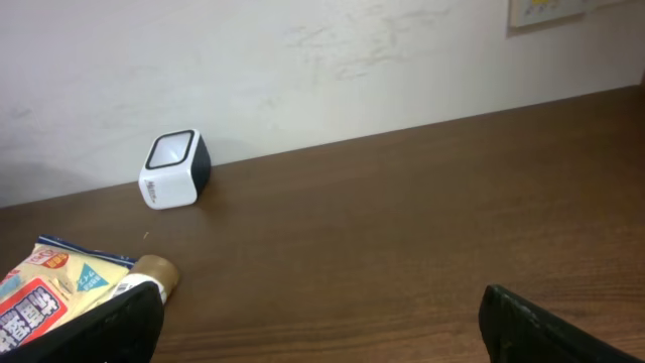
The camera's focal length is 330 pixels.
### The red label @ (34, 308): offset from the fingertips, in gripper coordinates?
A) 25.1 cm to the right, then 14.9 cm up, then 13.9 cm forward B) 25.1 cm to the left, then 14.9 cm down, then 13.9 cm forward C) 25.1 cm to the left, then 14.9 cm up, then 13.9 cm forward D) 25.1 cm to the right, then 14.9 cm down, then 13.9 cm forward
B

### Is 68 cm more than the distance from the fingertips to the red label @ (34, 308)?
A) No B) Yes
B

